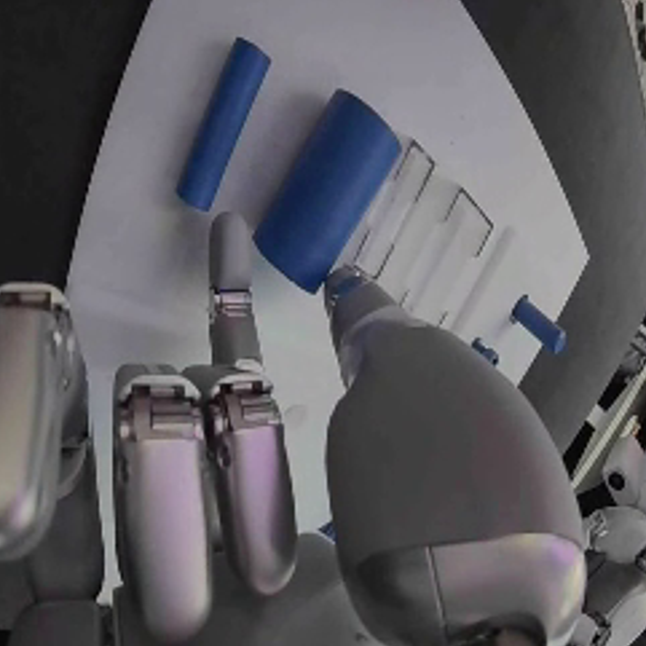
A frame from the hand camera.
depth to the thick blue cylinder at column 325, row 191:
12.8 centimeters
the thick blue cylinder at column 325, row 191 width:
3.1 centimeters
